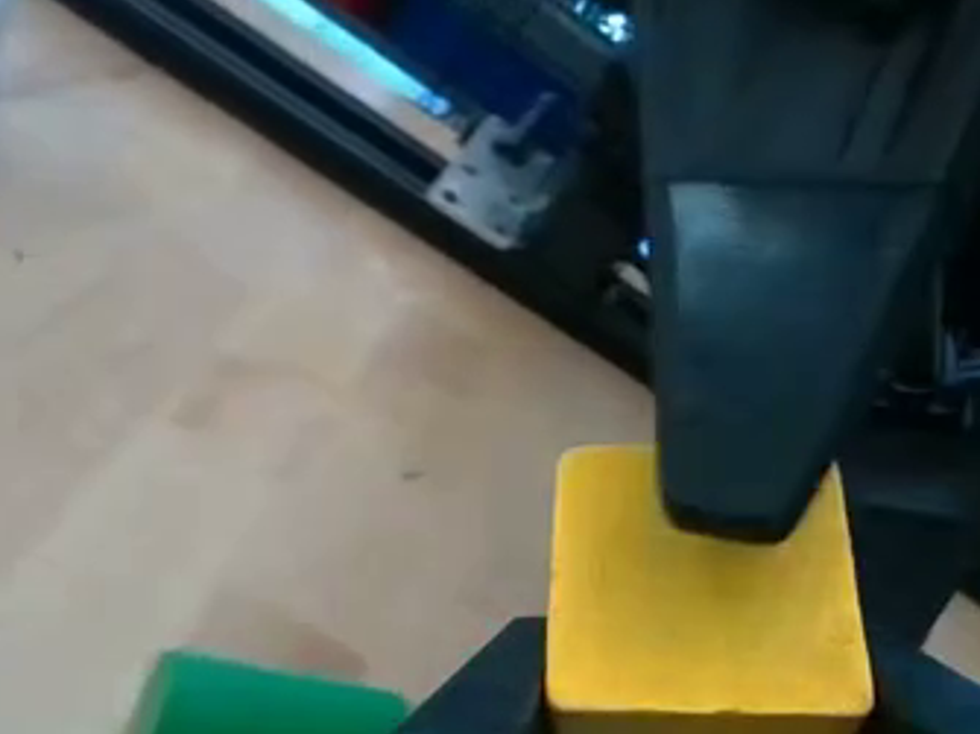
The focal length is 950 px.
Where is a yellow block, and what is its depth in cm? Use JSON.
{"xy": [706, 633], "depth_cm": 8.7}
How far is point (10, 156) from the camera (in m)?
0.350
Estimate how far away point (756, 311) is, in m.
0.088
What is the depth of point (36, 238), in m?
0.329
